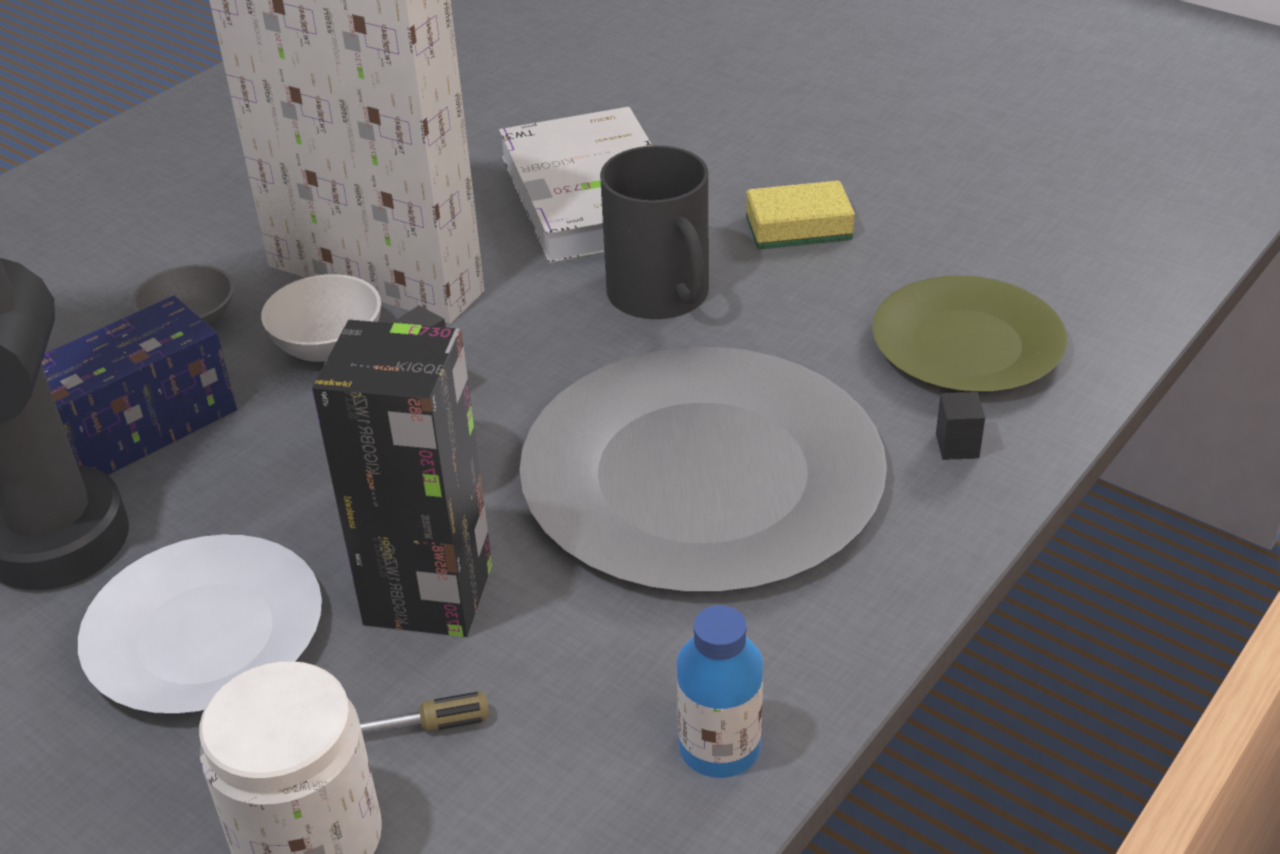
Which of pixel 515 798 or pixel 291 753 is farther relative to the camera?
pixel 515 798

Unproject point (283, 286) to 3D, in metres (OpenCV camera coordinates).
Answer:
(-0.307, -0.121, 1.350)

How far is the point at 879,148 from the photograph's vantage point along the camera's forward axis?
1.493m

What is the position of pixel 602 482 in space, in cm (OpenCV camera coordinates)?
(-2.7, 4.0, 114.1)

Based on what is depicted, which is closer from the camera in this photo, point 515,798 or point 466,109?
point 515,798

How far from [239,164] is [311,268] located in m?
0.225

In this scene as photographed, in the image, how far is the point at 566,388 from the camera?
1207mm

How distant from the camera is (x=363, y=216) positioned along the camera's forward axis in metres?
1.273

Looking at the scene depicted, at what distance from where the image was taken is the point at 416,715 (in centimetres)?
96.9

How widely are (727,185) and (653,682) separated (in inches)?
23.55

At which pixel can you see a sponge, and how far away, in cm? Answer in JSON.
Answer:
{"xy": [799, 214], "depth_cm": 135.8}

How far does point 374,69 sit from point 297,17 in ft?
0.236

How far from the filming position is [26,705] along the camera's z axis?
3.290 feet

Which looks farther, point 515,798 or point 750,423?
point 750,423

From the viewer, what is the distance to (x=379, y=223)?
1.268 metres

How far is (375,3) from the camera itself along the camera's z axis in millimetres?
1130

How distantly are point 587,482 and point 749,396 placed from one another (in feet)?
0.504

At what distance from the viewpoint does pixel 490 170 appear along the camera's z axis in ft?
4.871

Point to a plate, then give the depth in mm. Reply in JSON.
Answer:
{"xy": [969, 333], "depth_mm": 1262}
